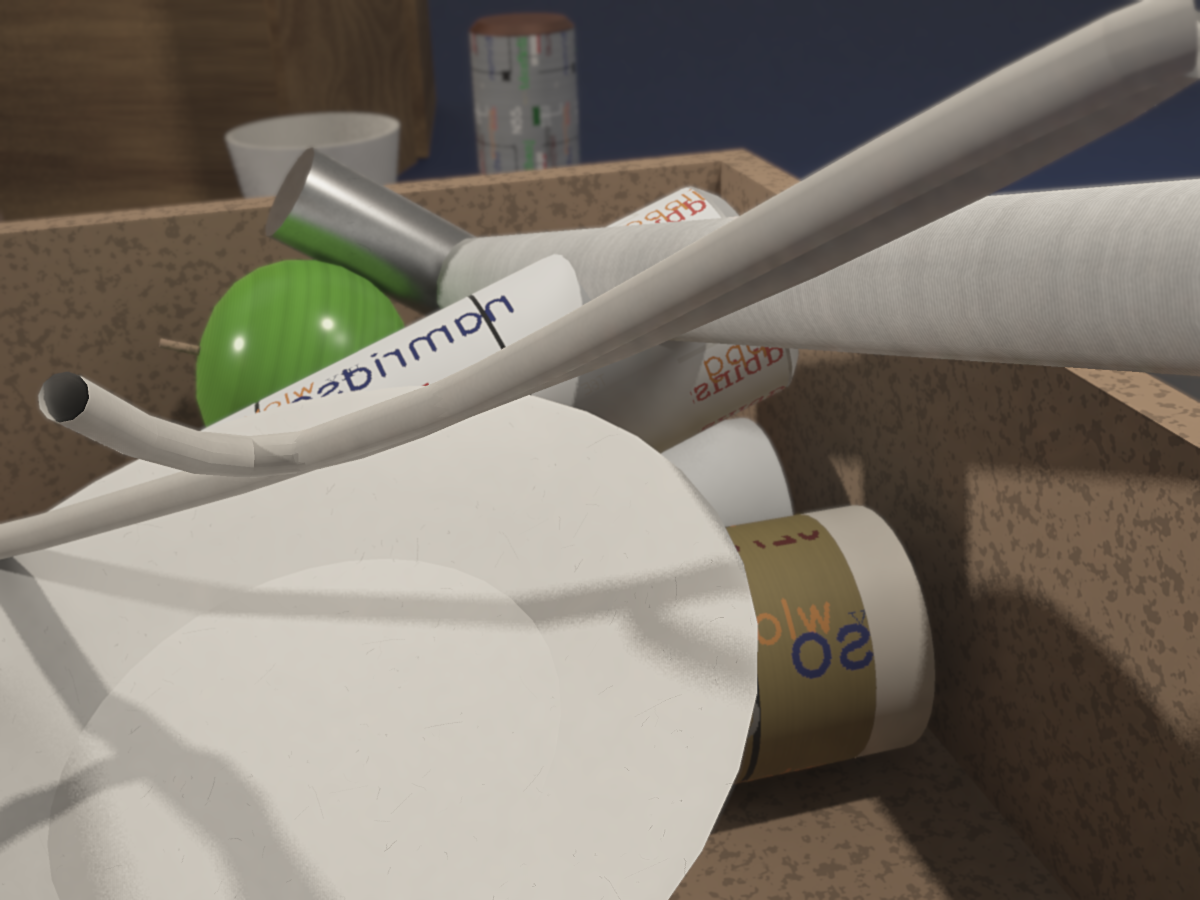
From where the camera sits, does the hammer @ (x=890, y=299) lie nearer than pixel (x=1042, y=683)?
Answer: Yes
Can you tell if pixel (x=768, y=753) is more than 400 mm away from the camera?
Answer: No
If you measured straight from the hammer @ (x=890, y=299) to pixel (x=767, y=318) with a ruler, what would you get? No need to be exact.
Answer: 34 mm
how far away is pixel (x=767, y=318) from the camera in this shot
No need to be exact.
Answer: 234 mm
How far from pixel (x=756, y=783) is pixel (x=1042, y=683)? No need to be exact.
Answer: 78 mm
